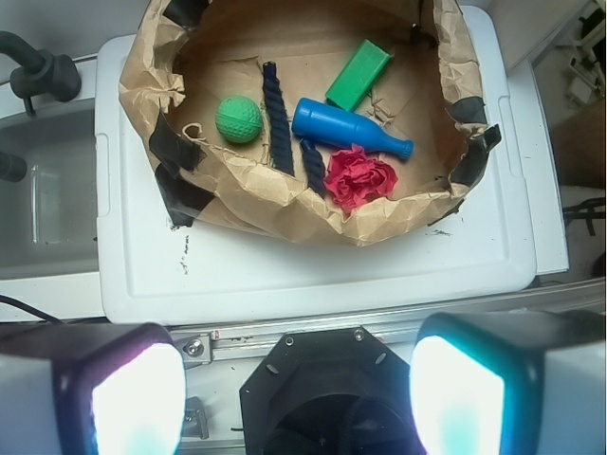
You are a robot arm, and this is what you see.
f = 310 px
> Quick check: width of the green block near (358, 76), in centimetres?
3.1 cm
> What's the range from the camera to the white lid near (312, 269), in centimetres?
28.8 cm
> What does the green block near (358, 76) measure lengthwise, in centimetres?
6.5 cm
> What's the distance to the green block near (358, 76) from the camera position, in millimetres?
281 mm
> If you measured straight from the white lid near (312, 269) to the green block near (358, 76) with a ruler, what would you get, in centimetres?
18.2 cm
